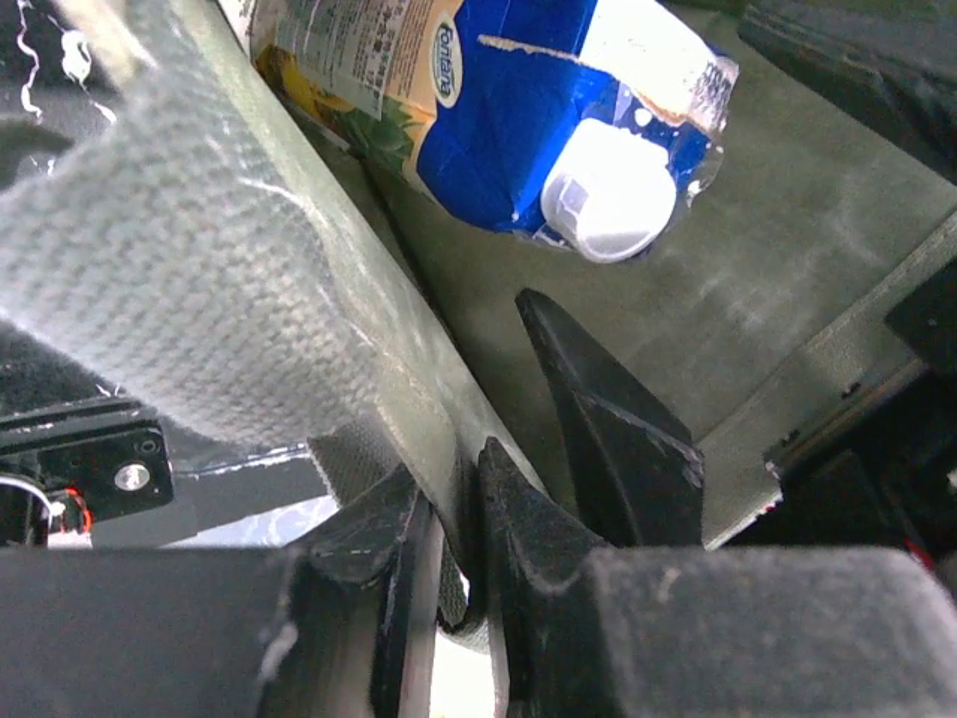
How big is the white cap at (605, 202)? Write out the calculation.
Real span: about 3.0 cm
Edges: (579, 250), (642, 138)
Span in the image = sqrt((642 - 579)^2 + (250 - 138)^2) = 129 px
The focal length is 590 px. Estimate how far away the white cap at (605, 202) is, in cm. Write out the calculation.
Depth = focal length * real span / span in the image = 590 * 3.0 / 129 = 13.7 cm
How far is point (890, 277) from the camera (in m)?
0.17
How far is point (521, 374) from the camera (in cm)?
23.9
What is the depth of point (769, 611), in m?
0.03
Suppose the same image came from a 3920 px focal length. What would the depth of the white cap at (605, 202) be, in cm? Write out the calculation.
Depth = focal length * real span / span in the image = 3920 * 3.0 / 129 = 91.2 cm
